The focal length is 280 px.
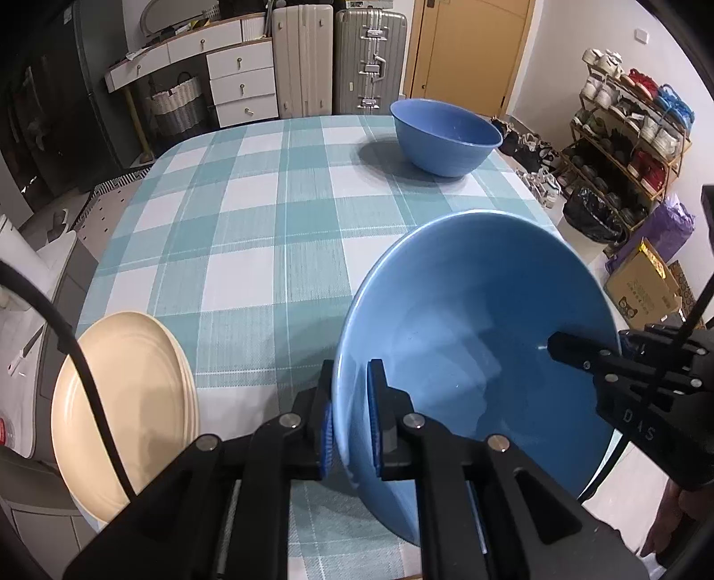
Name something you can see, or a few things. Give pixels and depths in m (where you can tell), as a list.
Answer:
- checked table [268,201]: 0.325 m
- shoe rack [634,130]
- cardboard box [643,286]
- large blue bowl [482,348]: 0.180 m

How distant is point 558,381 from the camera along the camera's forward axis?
0.141m

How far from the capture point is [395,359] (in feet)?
0.560

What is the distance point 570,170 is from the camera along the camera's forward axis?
1.157 meters

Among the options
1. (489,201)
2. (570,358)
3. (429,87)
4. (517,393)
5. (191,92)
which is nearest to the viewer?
(570,358)

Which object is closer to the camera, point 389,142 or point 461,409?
point 461,409

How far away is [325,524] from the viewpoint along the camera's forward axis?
6.05 inches

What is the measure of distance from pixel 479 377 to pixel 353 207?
0.240 metres

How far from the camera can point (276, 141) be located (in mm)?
414

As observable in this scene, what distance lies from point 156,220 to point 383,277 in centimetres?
36.3

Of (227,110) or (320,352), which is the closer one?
(320,352)

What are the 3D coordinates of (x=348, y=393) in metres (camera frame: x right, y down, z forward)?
(-0.002, 0.037, 0.100)

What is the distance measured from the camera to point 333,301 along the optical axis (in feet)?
0.833

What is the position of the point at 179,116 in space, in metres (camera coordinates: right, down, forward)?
(-0.979, -1.005, 1.046)

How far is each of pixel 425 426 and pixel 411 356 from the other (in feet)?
0.338

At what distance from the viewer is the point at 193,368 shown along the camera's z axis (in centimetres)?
21.0

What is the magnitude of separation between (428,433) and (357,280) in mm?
205

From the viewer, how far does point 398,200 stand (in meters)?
0.336
